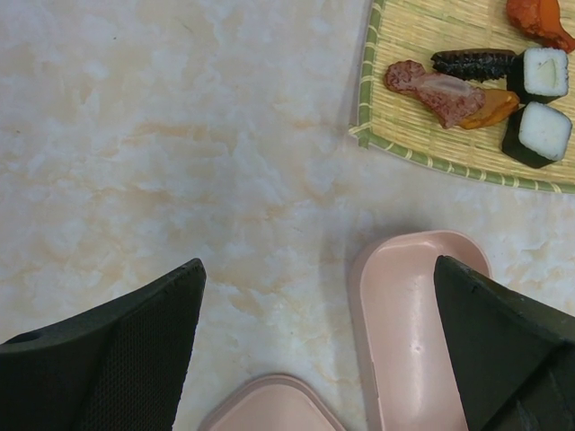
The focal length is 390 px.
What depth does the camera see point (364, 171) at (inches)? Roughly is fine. 12
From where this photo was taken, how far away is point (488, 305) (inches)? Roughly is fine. 4
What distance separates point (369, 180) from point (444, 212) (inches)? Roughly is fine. 3
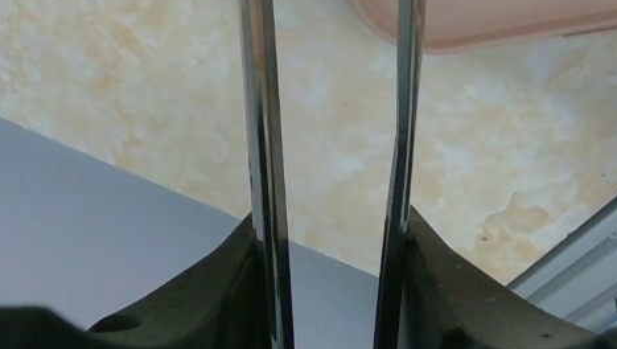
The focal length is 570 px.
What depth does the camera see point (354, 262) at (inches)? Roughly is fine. 15
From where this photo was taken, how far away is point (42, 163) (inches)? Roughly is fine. 16
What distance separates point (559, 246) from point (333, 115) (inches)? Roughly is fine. 6
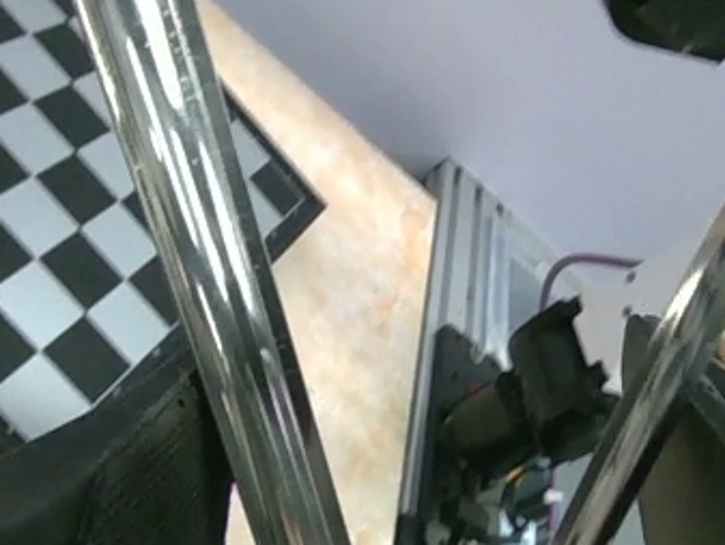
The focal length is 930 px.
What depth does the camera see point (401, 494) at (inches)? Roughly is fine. 24
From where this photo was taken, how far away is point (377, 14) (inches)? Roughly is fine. 31
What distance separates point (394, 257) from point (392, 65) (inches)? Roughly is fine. 8
